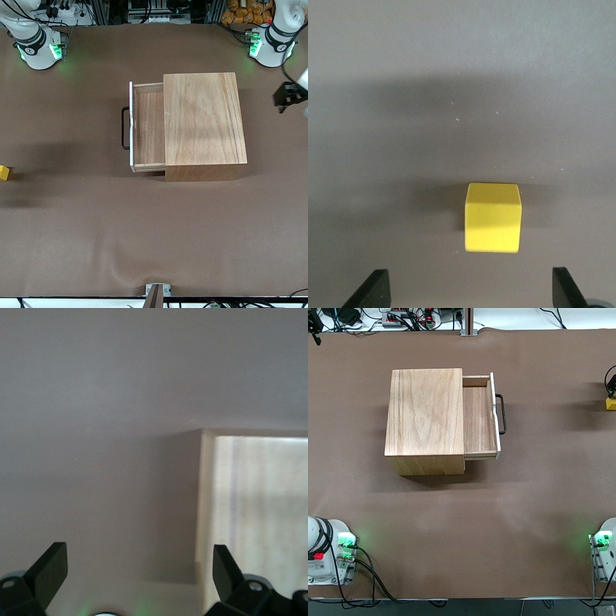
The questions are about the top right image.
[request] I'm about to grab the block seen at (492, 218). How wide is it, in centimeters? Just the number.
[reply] 5.1
